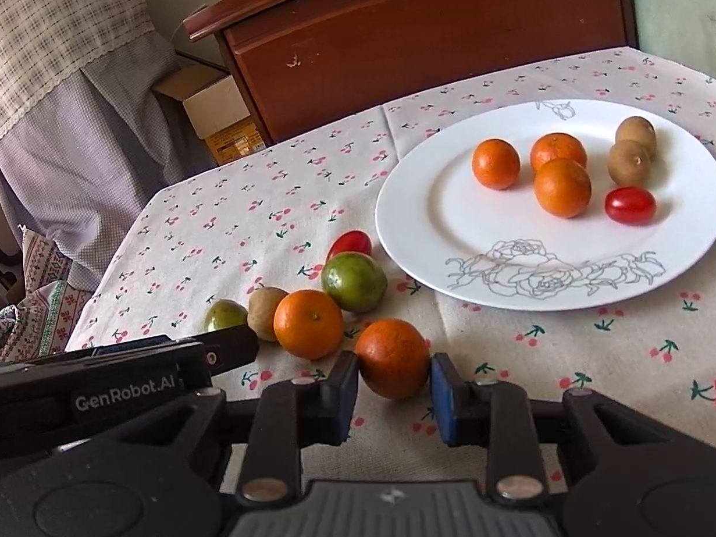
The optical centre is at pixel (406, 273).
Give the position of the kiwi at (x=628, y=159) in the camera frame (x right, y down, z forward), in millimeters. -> (126, -54, 202)
